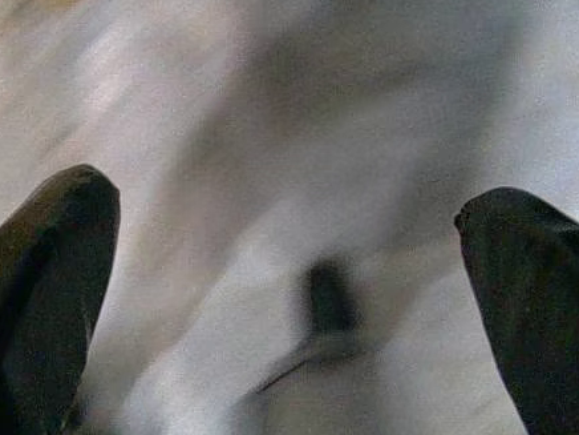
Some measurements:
**Question:** I need to know: is the surface at 185,307 over 0.31 m from the camera?
**Answer:** Yes

**Question:** Tell me if the surface at 146,433 is farther away than the surface at 541,306.
**Answer:** Yes

**Question:** Work out how far the surface at 542,306 is from the camera's viewpoint.
**Answer:** Around 0.080 m

**Question:** Work out how far the surface at 263,229 is from the camera's viewpoint.
**Answer:** Around 0.662 m

**Question:** Does the camera see the surface at 577,322 from a shorter distance than the surface at 128,350?
**Answer:** Yes

**Question:** Calculate the distance from the surface at 146,433 to the surface at 185,307.
**Answer:** Around 0.154 m

**Question:** What's the as-the-crow-flies distance from the surface at 577,322 to the surface at 263,229?
**Answer:** Around 0.593 m

